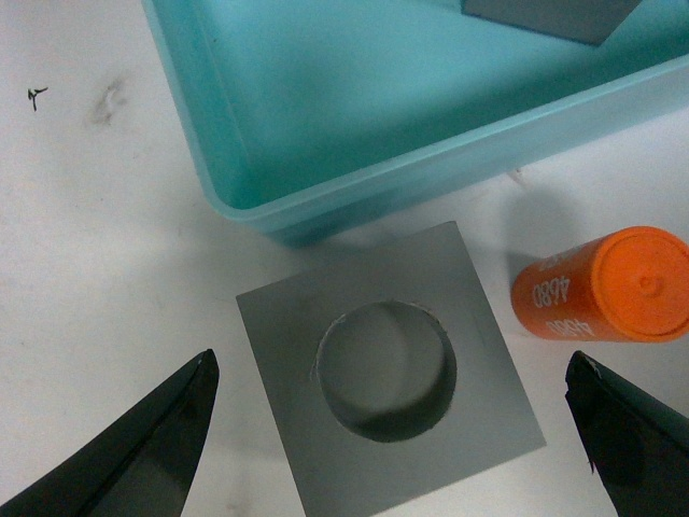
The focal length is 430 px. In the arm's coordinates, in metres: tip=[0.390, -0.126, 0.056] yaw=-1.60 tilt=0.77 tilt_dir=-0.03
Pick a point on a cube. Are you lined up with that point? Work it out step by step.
Cube: at (388, 373)
Spot straight below the gripper: (364, 363)
Gap right in the picture ≈ 0.009 m
Gap up in the picture ≈ -0.003 m
Picture right, in the arm's axes = (cos(yaw), sin(yaw)) = (cos(-1.60), sin(-1.60)) = (-0.029, -1.000)
Picture up, in the arm's axes = (-sin(yaw), cos(yaw)) = (1.000, -0.029)
Move = gap right × picture right + gap up × picture up = 0.009 × (-0.029, -1.000) + (-0.003) × (1.000, -0.029) = (-0.003, -0.009) m
Goal = tip + move = (0.390, -0.126) + (-0.003, -0.009) = (0.387, -0.135) m
Length of the move = √((-0.003)² + (-0.009)²) = 0.009 m
Lined up (within 0.02 m)? 0.009 < 0.02, so yes
